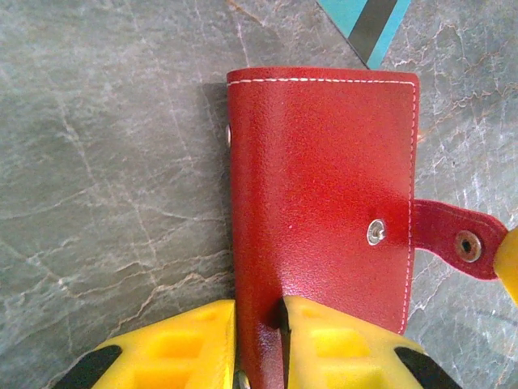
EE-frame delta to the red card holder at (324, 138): right 0.018 m, up 0.048 m, forward 0.018 m
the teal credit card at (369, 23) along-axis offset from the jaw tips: 0.062 m
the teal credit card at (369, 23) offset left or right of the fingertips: right 0.039 m
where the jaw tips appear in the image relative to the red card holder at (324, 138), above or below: below
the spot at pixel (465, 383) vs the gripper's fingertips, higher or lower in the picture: lower
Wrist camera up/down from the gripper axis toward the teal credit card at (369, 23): up
